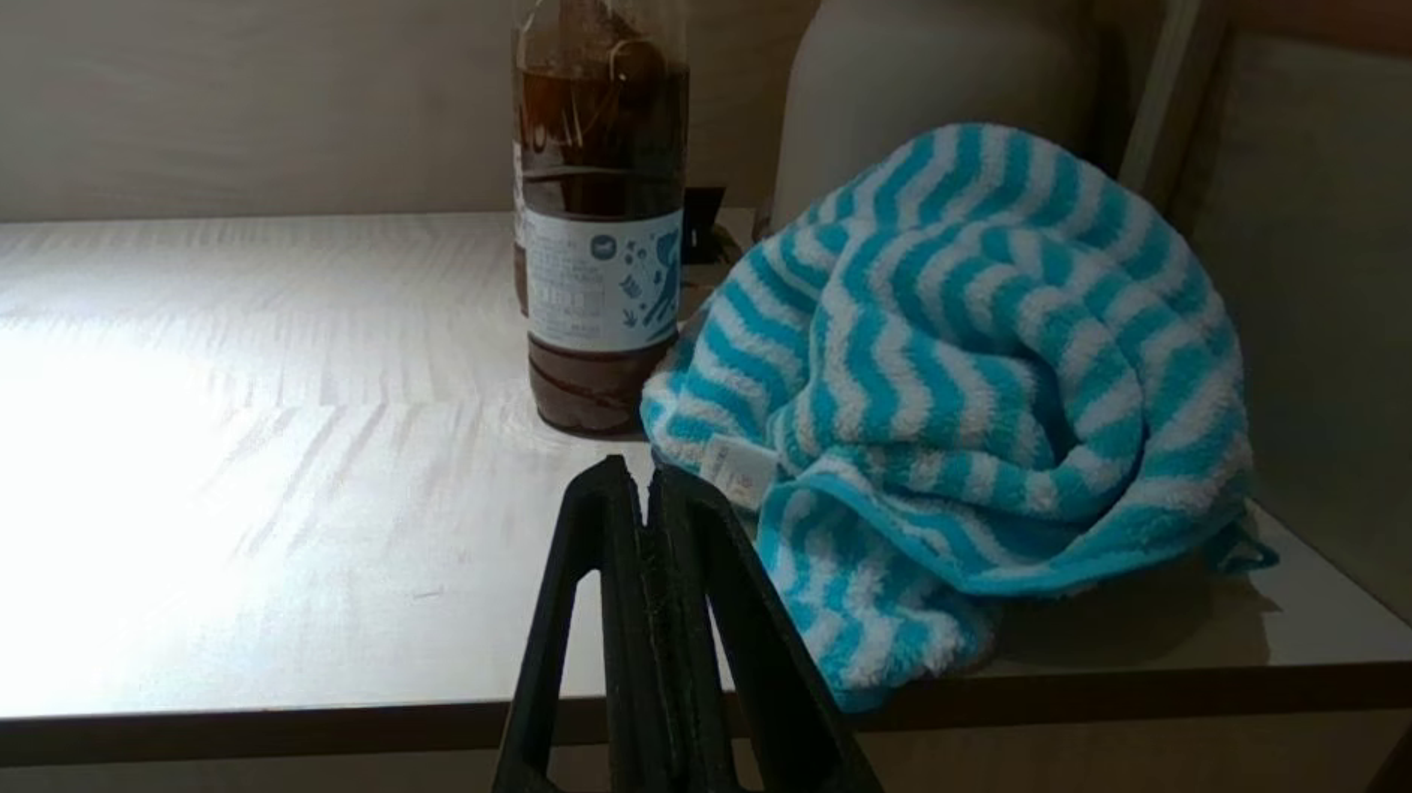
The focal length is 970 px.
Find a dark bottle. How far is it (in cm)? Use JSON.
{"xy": [601, 42], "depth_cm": 34.7}
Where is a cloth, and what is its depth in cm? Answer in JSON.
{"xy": [947, 386], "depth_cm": 29.0}
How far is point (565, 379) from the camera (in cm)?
41.2
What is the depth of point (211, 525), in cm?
36.7
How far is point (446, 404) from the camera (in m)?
0.46
